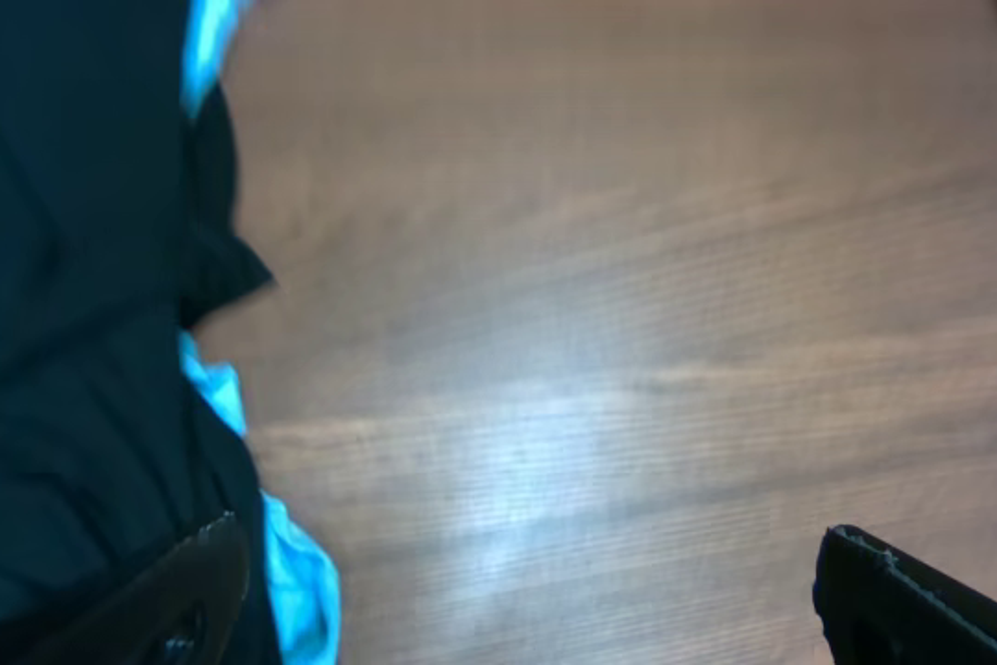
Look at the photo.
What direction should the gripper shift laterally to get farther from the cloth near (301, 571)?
right
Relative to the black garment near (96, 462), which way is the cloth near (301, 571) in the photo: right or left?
right
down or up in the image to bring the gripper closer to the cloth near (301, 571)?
down
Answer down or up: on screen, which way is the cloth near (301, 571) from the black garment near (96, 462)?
down
